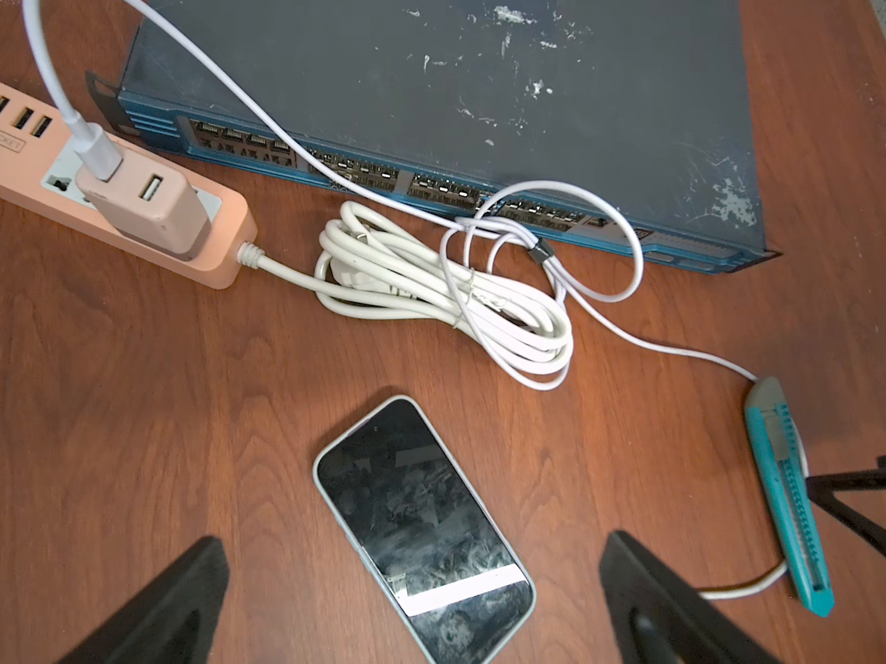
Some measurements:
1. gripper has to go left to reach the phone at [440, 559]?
No.
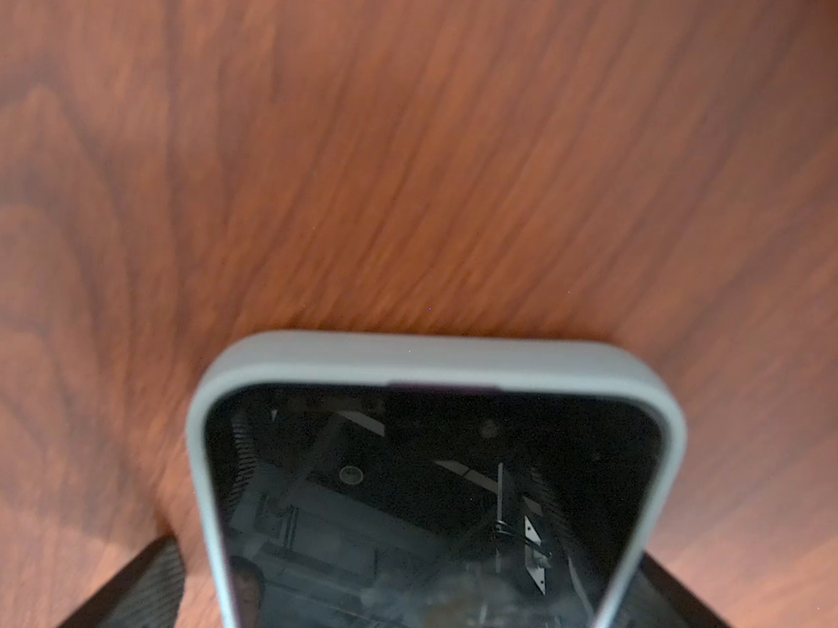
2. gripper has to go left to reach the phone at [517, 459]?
No.
